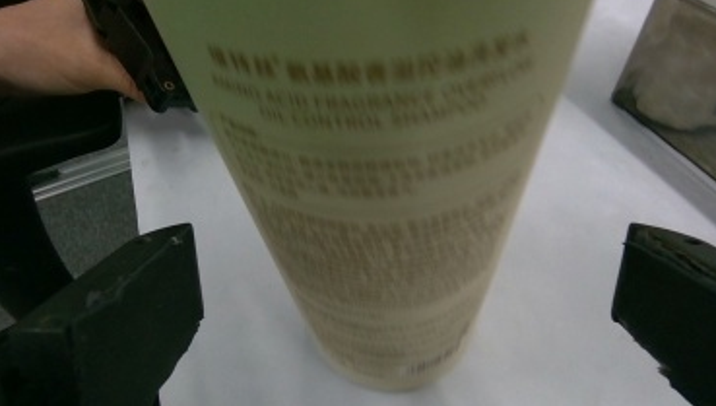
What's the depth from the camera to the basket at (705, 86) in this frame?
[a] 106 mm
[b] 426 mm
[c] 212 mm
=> c
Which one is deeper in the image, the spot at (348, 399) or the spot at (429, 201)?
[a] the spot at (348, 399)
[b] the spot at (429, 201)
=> a
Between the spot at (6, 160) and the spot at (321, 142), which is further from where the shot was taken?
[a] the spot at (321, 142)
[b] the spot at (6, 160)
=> b
